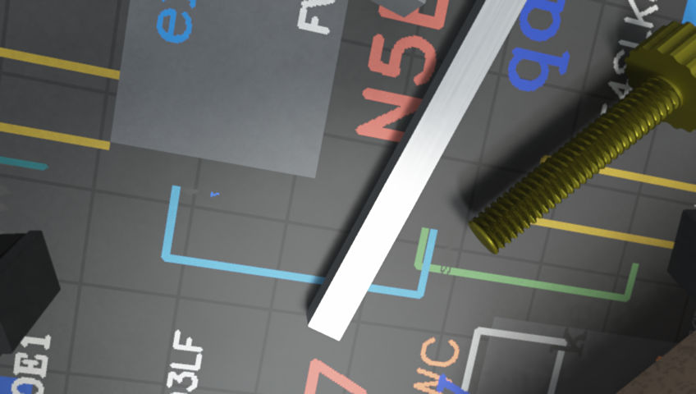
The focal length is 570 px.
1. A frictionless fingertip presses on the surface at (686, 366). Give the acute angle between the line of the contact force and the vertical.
around 90 deg
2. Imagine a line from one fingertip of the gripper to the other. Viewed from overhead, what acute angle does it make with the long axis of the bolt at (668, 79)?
around 36 deg
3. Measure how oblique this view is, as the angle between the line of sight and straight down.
around 12 deg
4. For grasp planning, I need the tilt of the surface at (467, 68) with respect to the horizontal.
around 0 deg
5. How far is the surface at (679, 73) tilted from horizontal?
around 90 deg
